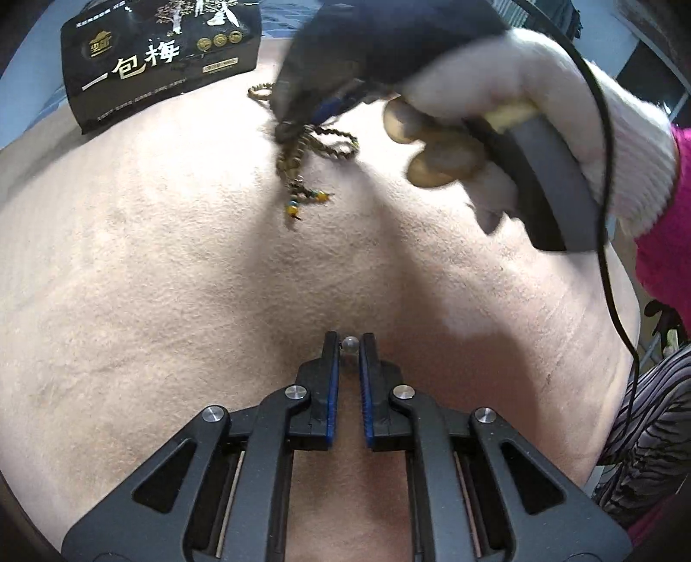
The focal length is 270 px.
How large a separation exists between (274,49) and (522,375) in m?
0.52

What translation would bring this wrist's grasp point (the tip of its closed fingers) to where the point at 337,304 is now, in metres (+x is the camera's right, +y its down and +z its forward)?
(-0.004, -0.019, 0.008)

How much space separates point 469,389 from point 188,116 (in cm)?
31.2

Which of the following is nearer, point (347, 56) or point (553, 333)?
point (347, 56)

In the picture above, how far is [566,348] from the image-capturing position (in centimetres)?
16.4

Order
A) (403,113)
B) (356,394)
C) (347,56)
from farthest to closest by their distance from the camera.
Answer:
(356,394) > (403,113) > (347,56)

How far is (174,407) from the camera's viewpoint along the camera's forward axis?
9.4 centimetres

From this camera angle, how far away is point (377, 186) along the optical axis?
186 millimetres

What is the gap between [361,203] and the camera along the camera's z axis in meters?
0.17

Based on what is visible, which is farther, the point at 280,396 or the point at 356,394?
the point at 356,394

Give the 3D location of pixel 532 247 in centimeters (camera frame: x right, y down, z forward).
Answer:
(17.6, -2.3, 20.6)

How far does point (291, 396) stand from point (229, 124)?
0.22 metres

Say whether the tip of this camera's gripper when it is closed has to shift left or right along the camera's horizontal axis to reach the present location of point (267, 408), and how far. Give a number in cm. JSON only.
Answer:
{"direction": "left", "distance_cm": 2.3}

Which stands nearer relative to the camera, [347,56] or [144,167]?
[347,56]

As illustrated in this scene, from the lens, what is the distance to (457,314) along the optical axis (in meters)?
0.15

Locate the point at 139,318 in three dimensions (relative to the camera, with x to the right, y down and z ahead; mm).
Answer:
(-108, 24, 107)

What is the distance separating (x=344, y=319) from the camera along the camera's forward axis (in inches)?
5.32

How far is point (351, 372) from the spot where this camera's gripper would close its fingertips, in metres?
0.02

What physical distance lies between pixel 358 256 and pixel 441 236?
0.07m

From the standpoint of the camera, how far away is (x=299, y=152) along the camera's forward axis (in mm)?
185

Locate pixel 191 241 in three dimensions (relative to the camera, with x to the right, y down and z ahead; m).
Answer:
(-0.089, -0.018, 0.134)

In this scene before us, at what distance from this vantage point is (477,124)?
7.8 centimetres

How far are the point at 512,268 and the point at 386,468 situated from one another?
0.17 meters

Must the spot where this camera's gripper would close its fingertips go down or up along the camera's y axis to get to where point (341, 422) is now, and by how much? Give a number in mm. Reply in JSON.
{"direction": "down", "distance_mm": 35}

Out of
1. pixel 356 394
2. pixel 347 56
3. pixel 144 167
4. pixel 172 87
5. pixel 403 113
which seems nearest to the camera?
pixel 347 56

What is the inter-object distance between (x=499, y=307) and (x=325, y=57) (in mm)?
178

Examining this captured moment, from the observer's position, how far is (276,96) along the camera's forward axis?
10.6 cm
